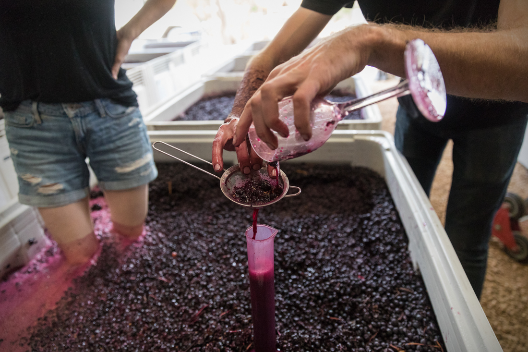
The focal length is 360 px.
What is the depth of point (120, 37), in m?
0.98
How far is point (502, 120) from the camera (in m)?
0.91
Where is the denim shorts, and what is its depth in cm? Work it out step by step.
Position in the image: (70, 145)
Opposite edges: (11, 152), (150, 147)
Span in the image = sqrt((150 - 11)^2 + (152 - 147)^2) = 139 px
Actual span ≈ 39.0 cm
Depth = focal length * actual span / span in the image = 360 * 39.0 / 139 = 101.0 cm
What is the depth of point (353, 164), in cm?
145.8
